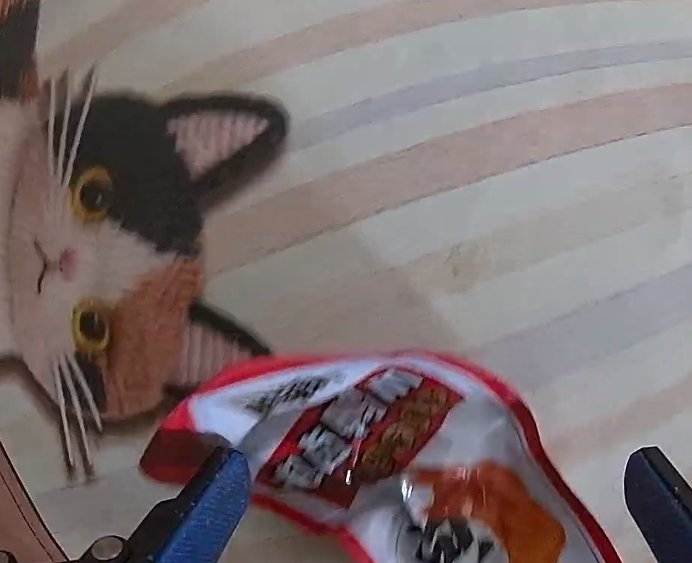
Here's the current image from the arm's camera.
In camera coordinates, the red-and-white snack wrapper seen at (431, 505) has a depth of 0.12 m.
The point at (337, 43) sits 0.12 m from the camera.
In this image, the depth of the striped tablecloth seen at (506, 107) is roughly 0.12 m.
Relative to the camera, the point at (561, 296) sits at a depth of 0.13 m.
From the lens, the point at (148, 290) is about 0.13 m away.
The distance between the lens and the point at (400, 492) is 0.12 m.
Measured point to point, the point at (561, 296) and the point at (684, 43) are 0.11 m apart.
